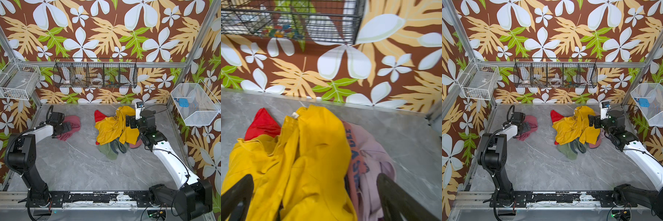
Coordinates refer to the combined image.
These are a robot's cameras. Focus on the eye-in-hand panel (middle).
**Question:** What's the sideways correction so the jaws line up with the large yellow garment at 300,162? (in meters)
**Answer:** I'd say 0.023 m to the left.

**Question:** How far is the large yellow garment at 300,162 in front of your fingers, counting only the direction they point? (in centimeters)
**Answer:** 10.1 cm.

